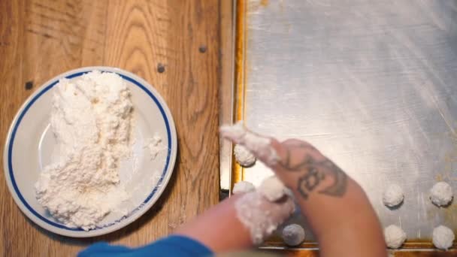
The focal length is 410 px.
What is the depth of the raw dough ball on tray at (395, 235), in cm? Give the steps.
Endpoints: (395, 224), (395, 248)
Real span: about 3.8 cm
Apparent span = 248 - 224 = 24 px
Distance = focal length * real span / apparent span = 410 * 3.8 / 24 = 64.9 cm
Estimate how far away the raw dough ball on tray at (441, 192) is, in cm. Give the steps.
Endpoints: (441, 181), (441, 206)
Real span: about 4.1 cm
Apparent span = 206 - 181 = 25 px
Distance = focal length * real span / apparent span = 410 * 4.1 / 25 = 67.2 cm
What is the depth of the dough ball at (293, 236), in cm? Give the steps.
Endpoints: (281, 235), (305, 235)
Real span: about 3.8 cm
Apparent span = 305 - 281 = 24 px
Distance = focal length * real span / apparent span = 410 * 3.8 / 24 = 64.9 cm
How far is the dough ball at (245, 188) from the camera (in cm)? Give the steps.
Endpoints: (232, 190), (255, 186)
Real span: about 3.8 cm
Apparent span = sqrt((255 - 232)^2 + (190 - 186)^2) = 23 px
Distance = focal length * real span / apparent span = 410 * 3.8 / 23 = 67.7 cm
